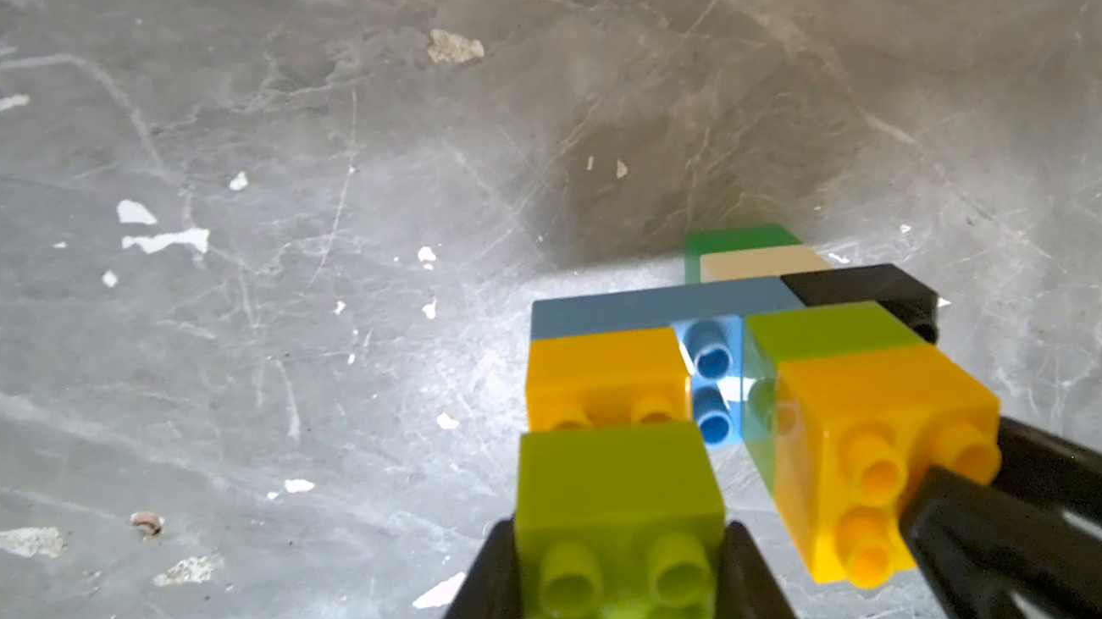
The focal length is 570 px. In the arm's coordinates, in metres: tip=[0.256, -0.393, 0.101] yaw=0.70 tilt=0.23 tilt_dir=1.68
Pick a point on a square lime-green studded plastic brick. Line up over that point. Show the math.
Square lime-green studded plastic brick: pixel (617, 517)
Spot straight below the gripper: (608, 559)
Offset right in the image ≈ 0.000 m
Offset up in the image ≈ 0.016 m
Image right, in the arm's axes = (cos(yaw), sin(yaw)) = (cos(0.70), sin(0.70)) = (0.765, 0.644)
Image up, in the arm's axes = (-sin(yaw), cos(yaw)) = (-0.644, 0.765)
Move = offset right × image right + offset up × image up = 0.000 × (0.765, 0.644) + 0.016 × (-0.644, 0.765) = (-0.010, 0.012) m
New position = tip + move = (0.256, -0.393) + (-0.010, 0.012) = (0.246, -0.381) m
Length of the move = √((-0.010)² + 0.012²) = 0.016 m
Already lined up (within 0.02 m)? 0.016 < 0.02, so yes
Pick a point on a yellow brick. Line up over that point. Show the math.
Yellow brick: pixel (883, 415)
Spot straight below the gripper: (608, 559)
Offset right in the image ≈ 0.044 m
Offset up in the image ≈ 0.024 m
Image right, in the arm's axes = (cos(yaw), sin(yaw)) = (cos(0.70), sin(0.70)) = (0.765, 0.644)
Image up, in the arm's axes = (-sin(yaw), cos(yaw)) = (-0.644, 0.765)
Move = offset right × image right + offset up × image up = 0.044 × (0.765, 0.644) + 0.024 × (-0.644, 0.765) = (0.018, 0.047) m
New position = tip + move = (0.256, -0.393) + (0.018, 0.047) = (0.274, -0.346) m
Length of the move = √(0.018² + 0.047²) = 0.050 m
Already lined up (within 0.02 m)? 0.050 ≥ 0.02, so no
